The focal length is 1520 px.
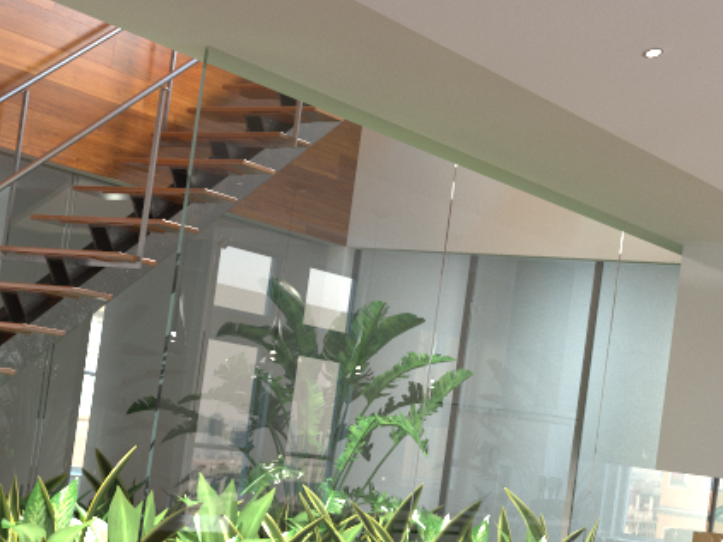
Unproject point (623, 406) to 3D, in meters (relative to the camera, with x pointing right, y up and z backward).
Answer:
(1.07, -0.55, -6.14)

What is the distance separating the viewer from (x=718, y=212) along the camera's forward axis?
5.58 m

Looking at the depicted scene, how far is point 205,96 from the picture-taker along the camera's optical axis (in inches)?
166

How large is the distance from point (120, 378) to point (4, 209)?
1.01 m

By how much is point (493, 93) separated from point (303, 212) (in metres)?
0.69

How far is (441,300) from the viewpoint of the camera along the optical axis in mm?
5101

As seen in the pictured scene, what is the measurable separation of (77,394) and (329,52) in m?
3.44

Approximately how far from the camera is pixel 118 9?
13.1 feet

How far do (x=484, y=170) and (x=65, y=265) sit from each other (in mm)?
1864

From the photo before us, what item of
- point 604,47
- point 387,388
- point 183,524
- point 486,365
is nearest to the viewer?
point 604,47

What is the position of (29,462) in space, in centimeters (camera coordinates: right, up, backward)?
(-146, -86, -690)

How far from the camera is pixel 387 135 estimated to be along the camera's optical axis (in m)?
4.83

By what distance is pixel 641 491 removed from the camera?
20.7 ft

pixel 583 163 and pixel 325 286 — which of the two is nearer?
pixel 325 286

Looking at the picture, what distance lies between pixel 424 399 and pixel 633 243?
1.51 metres

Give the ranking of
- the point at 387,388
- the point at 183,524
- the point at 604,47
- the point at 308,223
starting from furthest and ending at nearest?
the point at 387,388, the point at 308,223, the point at 183,524, the point at 604,47

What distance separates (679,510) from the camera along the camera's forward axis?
21.7 ft

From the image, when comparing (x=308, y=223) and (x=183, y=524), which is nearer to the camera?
(x=183, y=524)

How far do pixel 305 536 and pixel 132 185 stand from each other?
117 inches

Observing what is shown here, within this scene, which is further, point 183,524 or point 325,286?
point 325,286

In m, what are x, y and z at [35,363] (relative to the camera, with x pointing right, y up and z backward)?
(-1.43, -0.42, -6.90)

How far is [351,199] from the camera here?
4706 millimetres

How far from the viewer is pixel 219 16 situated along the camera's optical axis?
3.89 m
